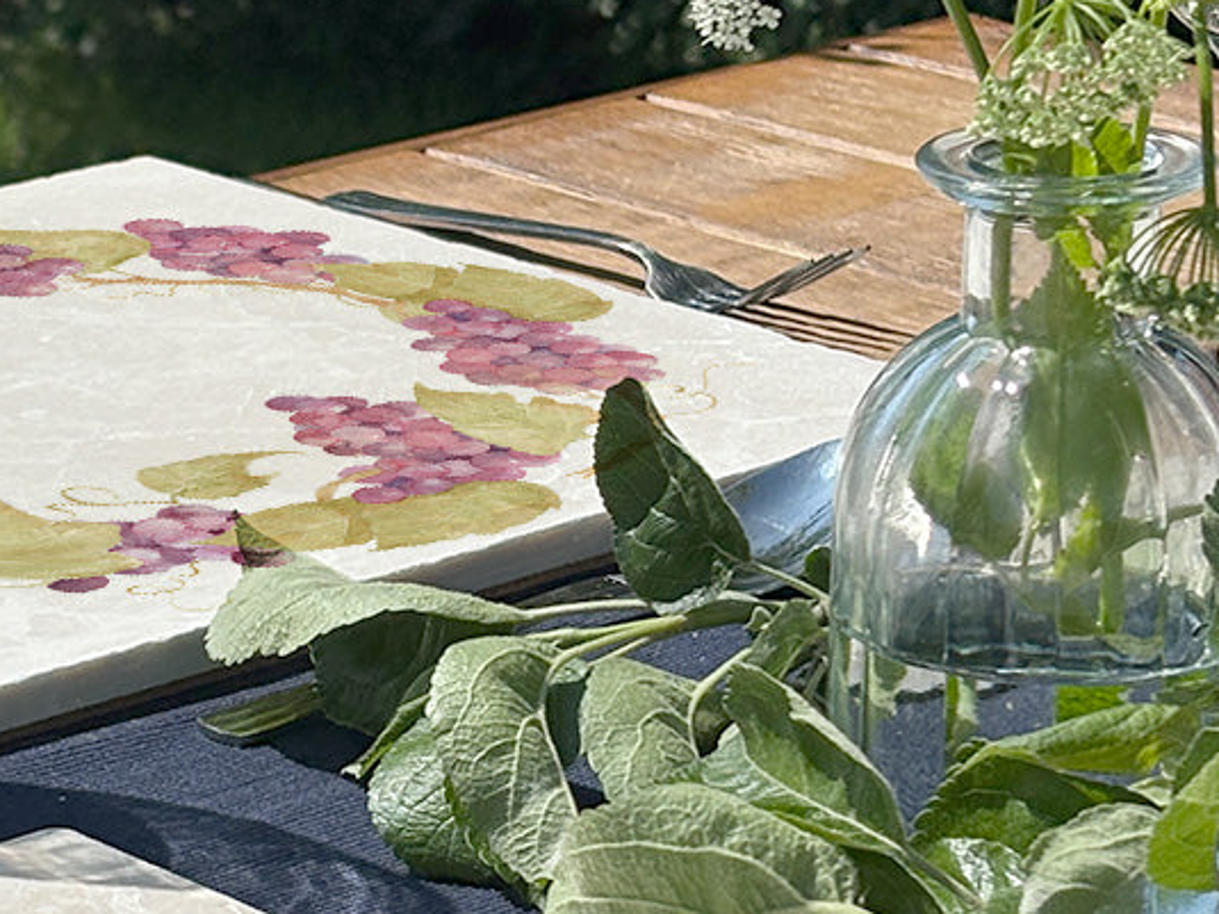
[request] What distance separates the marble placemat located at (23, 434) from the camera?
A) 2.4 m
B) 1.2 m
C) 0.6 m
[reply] B) 1.2 m
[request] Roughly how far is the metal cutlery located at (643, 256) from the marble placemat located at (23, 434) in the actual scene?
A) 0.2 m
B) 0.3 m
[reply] A) 0.2 m
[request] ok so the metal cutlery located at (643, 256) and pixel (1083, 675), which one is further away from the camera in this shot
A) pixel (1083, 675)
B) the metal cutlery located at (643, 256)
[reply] B) the metal cutlery located at (643, 256)
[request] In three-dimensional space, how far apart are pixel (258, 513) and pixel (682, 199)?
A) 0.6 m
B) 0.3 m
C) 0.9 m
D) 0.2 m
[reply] B) 0.3 m
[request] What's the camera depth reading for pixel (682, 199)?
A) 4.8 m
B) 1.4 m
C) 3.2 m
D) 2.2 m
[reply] B) 1.4 m
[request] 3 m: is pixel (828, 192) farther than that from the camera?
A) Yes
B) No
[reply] B) No
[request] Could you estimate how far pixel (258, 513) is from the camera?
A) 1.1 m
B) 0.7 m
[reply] A) 1.1 m
